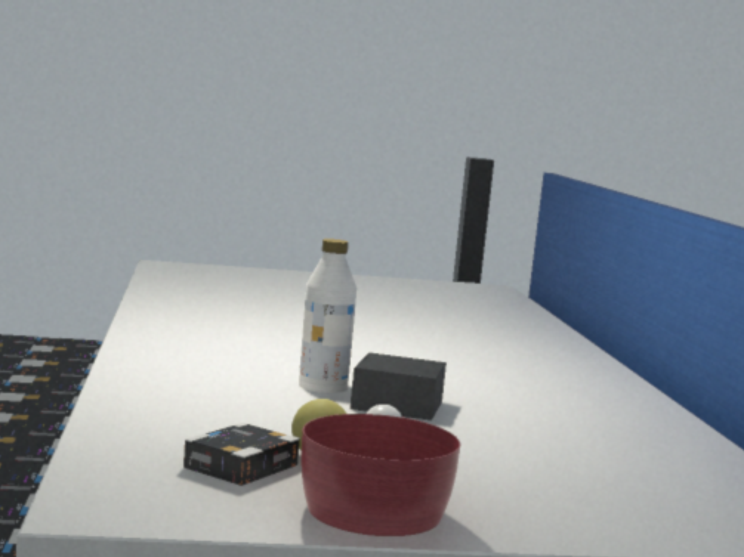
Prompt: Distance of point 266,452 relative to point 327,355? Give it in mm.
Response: 326

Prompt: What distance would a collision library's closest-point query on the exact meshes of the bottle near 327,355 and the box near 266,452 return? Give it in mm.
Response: 253

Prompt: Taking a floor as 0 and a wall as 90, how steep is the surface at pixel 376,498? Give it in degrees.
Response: 83

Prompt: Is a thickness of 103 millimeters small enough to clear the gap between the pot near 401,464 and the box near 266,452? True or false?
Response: false

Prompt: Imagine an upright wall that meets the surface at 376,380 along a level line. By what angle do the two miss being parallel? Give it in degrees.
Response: 0

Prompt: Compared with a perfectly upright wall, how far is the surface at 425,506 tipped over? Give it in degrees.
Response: 10

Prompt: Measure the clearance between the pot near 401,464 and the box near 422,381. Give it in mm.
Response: 246

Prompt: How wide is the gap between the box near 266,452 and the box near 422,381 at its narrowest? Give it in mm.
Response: 207

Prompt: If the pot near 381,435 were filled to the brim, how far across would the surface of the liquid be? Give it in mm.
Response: 129

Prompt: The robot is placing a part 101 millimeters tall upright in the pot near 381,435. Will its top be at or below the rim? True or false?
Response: false

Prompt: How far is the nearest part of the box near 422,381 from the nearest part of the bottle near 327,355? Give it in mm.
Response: 20

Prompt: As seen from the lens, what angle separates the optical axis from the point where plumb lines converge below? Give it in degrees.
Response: 81

